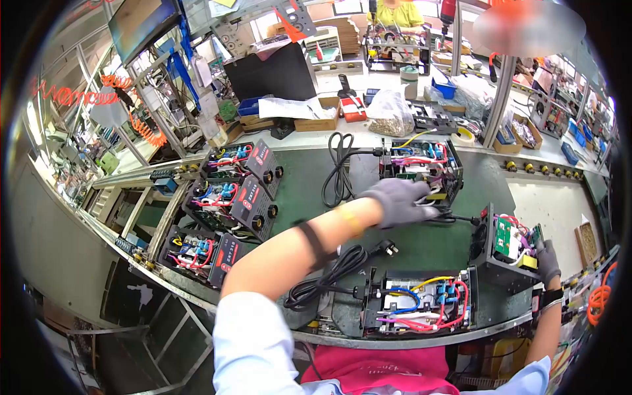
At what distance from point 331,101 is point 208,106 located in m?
0.595

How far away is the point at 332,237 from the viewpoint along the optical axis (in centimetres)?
25.2

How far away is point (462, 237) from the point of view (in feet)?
1.395

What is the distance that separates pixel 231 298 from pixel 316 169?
0.528m

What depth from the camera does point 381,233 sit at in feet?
1.562

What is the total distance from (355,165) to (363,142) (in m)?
0.121

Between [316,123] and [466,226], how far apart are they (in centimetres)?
67.4

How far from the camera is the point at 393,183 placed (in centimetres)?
29.7

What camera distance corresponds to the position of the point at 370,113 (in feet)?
2.161

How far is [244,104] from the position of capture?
0.875m

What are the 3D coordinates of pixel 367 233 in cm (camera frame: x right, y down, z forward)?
(13.0, 10.5, 51.4)

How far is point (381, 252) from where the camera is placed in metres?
0.449

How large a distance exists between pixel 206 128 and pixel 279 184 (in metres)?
0.415

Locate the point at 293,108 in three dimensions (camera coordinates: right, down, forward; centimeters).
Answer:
(-10.9, -38.3, 85.0)

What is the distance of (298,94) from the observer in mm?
885

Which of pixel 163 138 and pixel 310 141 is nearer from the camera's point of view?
pixel 310 141

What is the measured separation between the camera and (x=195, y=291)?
46.5 centimetres

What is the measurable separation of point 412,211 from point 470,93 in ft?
2.678

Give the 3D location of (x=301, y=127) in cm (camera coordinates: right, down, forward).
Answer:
(-7.0, -28.2, 83.0)
